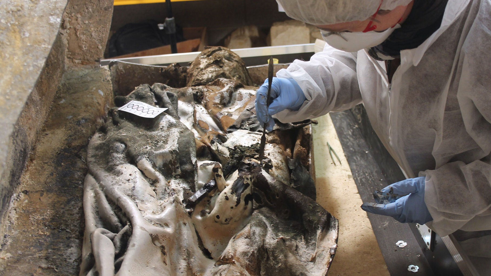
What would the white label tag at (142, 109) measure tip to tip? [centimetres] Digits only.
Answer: 9.8
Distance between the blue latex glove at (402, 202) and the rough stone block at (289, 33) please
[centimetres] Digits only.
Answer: 121.4
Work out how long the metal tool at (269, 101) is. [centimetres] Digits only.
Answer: 18.4
